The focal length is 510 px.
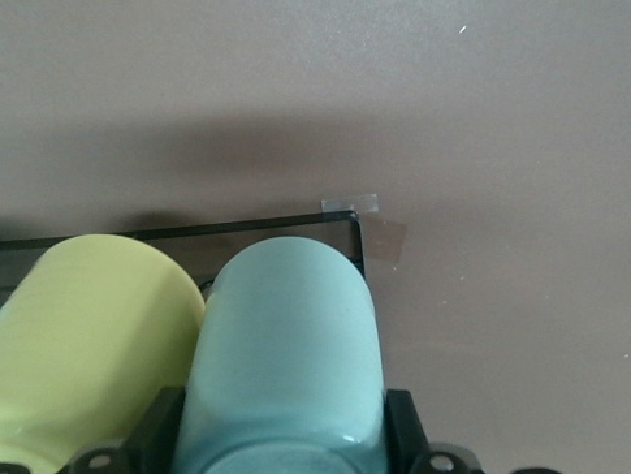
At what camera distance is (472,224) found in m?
0.277

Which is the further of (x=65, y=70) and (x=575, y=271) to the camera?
(x=575, y=271)

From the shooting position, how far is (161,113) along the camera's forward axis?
25.7 centimetres

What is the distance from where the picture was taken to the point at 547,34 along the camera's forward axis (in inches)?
9.66

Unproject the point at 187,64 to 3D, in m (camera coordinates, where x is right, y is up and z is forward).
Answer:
(-0.063, 0.086, 0.249)

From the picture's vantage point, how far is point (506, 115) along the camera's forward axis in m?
0.258

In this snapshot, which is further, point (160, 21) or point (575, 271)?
point (575, 271)

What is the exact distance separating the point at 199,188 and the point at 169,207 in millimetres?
20

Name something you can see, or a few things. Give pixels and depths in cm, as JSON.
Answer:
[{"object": "mint cup", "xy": [282, 370], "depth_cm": 12.7}]

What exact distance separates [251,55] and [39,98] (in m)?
0.110

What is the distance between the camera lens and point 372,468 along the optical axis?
0.119 m

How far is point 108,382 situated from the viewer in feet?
0.483

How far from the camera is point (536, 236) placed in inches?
11.00

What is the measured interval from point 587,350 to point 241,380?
0.844 ft

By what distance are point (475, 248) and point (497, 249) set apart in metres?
0.013

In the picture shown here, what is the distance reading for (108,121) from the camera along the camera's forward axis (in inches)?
10.17

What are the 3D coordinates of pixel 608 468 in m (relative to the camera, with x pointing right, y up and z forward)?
(0.195, -0.154, 0.332)

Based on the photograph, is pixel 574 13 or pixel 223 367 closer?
pixel 223 367
